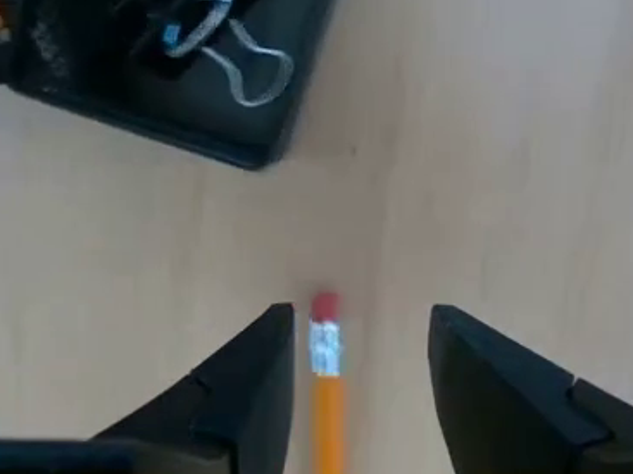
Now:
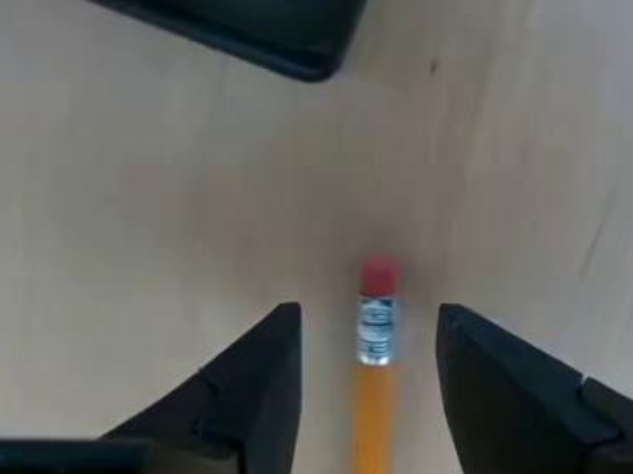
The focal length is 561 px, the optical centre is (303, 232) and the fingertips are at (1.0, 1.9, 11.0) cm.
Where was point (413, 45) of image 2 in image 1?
[335, 137]
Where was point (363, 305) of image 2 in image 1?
[315, 326]
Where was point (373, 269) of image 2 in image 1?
[320, 298]
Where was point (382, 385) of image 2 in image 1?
[334, 394]
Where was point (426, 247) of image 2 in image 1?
[357, 281]
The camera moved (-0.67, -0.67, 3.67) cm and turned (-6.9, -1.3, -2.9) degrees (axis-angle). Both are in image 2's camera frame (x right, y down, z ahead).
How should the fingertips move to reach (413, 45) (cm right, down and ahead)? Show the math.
Same point in image 1: (335, 137)
Lens distortion: small
Corrected for the turn = (335, 137) rotated by (6.9, 1.3, 2.9) degrees = (356, 68)
Disparity in x = 356 - 413 = -57 px
Pixels from centre = 356 - 303 = 53 px
Depth = (focal length · move right - pixels from centre · move ahead) / disparity = (561 · (-0.67) - 53 · 3.67) / (-57) = (-375.87 - 194.51) / (-57) = -570.38 / (-57) = 10.0 cm
Right of the camera = (x - centre x) · depth / focal length = (413 - 303) · 10.0 / 561 = 2.0 cm
Down from the camera = (y - centre y) · depth / focal length = (45 - 232) · 10.0 / 561 = -3.3 cm
From the fingertips = (right, down, depth) - fingertips = (2.0, -3.3, 10.0) - (1.0, 1.9, 11.0) = (1.0, -5.2, -1.0) cm
Between the fingers? no
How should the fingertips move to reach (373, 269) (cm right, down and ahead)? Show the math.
Same point in image 1: (320, 298)
Lens distortion: small
Corrected for the turn = (320, 298) rotated by (6.9, 1.3, 2.9) degrees = (331, 231)
Disparity in x = 331 - 373 = -42 px
Pixels from centre = 331 - 303 = 28 px
Depth = (focal length · move right - pixels from centre · move ahead) / disparity = (561 · (-0.67) - 28 · 3.67) / (-42) = (-375.87 - 102.76) / (-42) = -478.63 / (-42) = 11.4 cm
Right of the camera = (x - centre x) · depth / focal length = (373 - 303) · 11.4 / 561 = 1.4 cm
Down from the camera = (y - centre y) · depth / focal length = (269 - 232) · 11.4 / 561 = 0.8 cm
From the fingertips = (right, down, depth) - fingertips = (1.4, 0.8, 11.4) - (1.0, 1.9, 11.0) = (0.4, -1.1, 0.4) cm
Between the fingers? maybe
